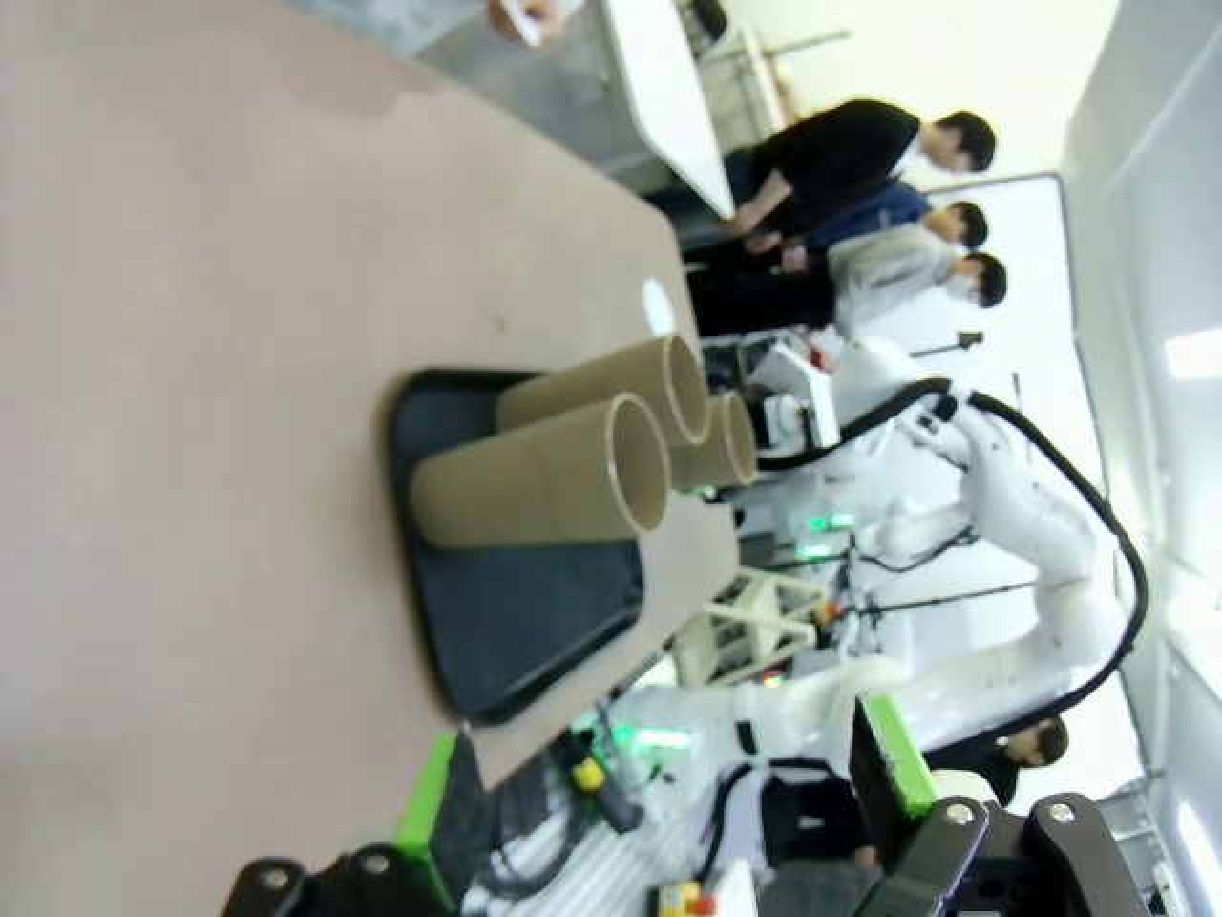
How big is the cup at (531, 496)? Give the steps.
Real size: about 17.3 cm
Edge pixels: (421, 532), (666, 453)
Apparent size = sqrt((666 - 421)^2 + (532 - 453)^2) = 257 px
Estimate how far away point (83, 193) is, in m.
0.253
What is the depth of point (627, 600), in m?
0.730
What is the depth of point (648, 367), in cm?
50.4
